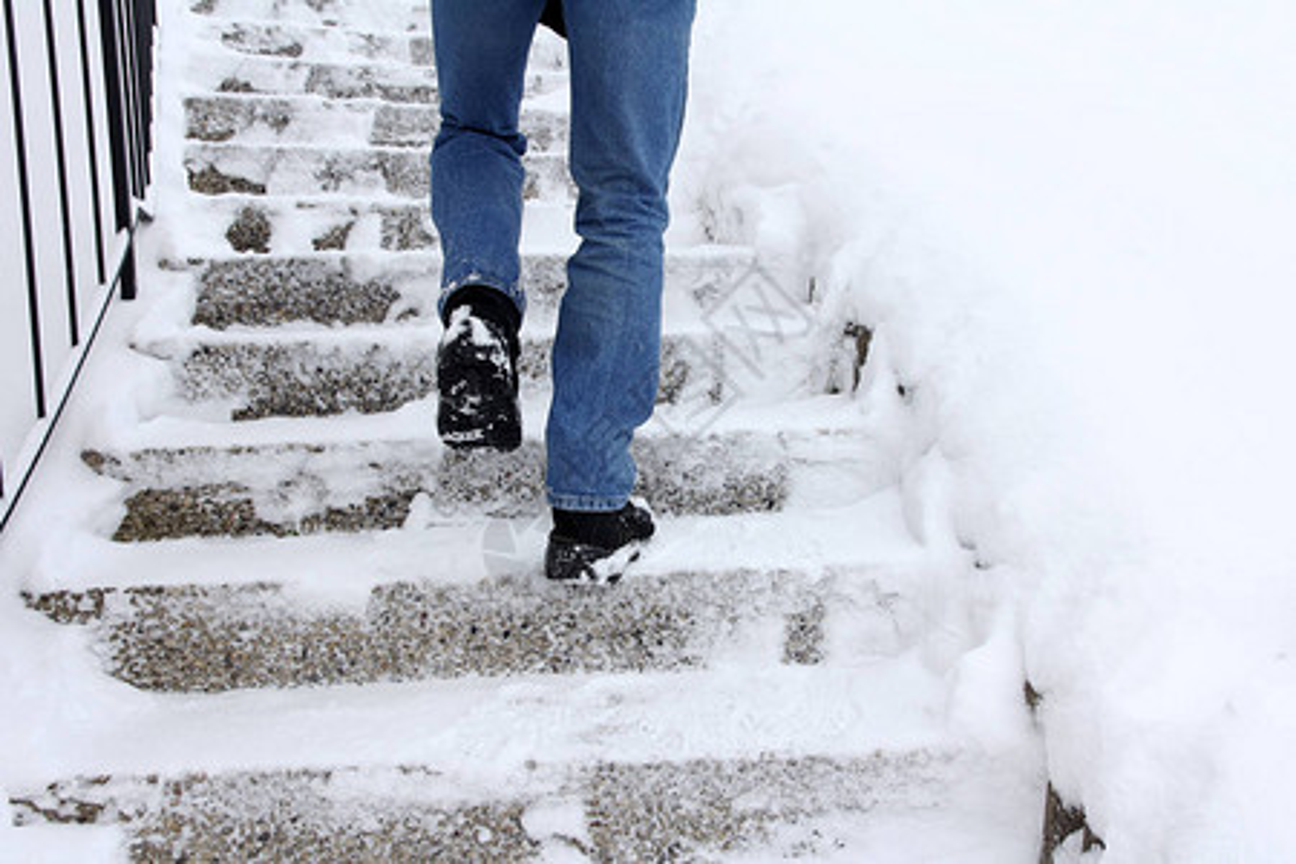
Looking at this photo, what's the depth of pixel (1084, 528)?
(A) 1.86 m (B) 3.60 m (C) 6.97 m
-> (A)
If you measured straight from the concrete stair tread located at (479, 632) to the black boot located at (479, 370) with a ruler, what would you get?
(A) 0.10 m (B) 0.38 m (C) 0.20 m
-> (B)
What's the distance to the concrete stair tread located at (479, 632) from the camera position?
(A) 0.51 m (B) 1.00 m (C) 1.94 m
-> (C)
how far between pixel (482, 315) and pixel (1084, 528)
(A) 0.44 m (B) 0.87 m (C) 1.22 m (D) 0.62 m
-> (B)
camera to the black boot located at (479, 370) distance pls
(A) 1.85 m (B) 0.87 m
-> (A)
